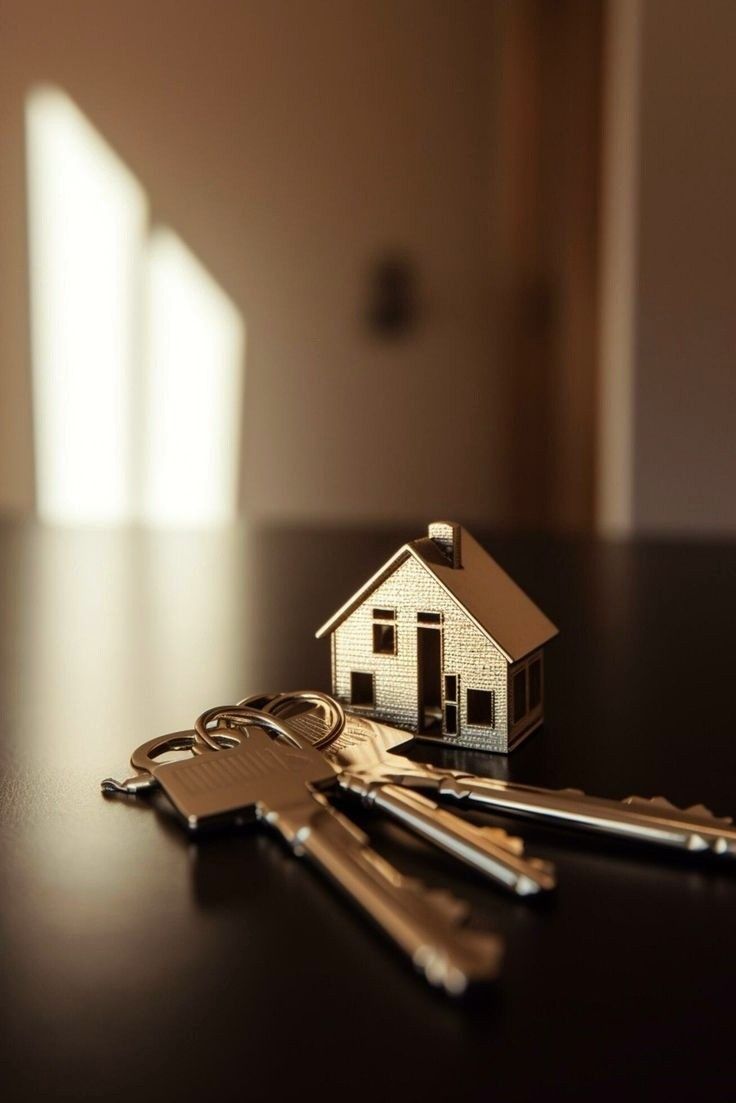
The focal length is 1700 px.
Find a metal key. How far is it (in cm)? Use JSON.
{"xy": [321, 839], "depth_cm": 19.8}
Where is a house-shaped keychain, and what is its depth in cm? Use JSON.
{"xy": [443, 644], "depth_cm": 24.5}
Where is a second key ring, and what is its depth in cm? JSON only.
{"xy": [240, 724], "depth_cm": 24.3}
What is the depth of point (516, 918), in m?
0.191
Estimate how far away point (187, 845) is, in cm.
21.2
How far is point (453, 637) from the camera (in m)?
0.244
